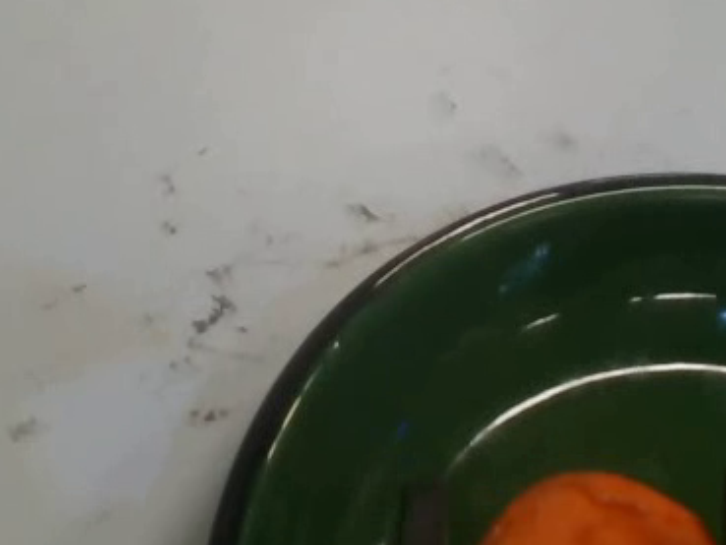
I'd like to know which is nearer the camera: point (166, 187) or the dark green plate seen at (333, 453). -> dark green plate seen at (333, 453)
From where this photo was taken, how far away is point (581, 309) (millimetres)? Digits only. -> 267
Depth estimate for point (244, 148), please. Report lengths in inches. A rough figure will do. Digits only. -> 12
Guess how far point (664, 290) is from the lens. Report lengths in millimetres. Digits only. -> 272
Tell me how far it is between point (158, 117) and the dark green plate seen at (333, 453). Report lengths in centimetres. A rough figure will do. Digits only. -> 12
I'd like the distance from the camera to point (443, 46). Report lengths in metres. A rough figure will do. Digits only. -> 0.34
